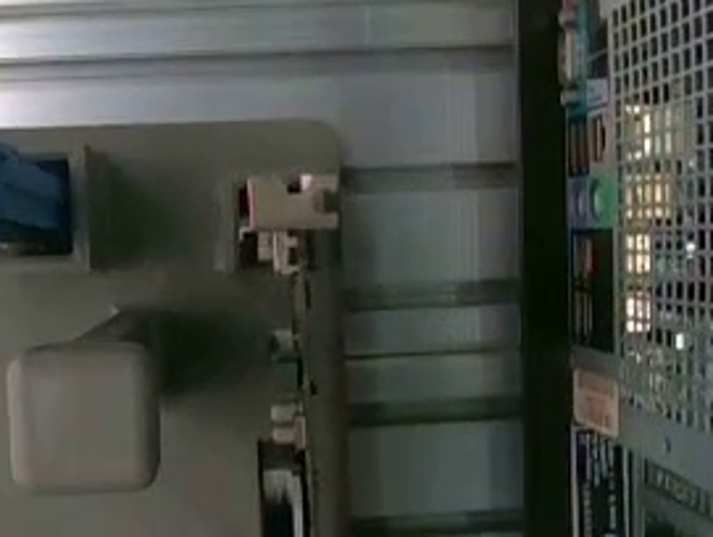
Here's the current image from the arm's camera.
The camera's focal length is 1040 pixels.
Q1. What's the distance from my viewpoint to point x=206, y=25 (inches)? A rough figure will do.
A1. 14 in

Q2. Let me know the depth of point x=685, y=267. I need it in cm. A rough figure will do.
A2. 26 cm

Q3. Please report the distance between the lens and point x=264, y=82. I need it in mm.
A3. 350 mm

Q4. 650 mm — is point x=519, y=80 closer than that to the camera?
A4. Yes

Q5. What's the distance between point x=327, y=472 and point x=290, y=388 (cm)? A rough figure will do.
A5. 8 cm

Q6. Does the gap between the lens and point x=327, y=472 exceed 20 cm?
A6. Yes

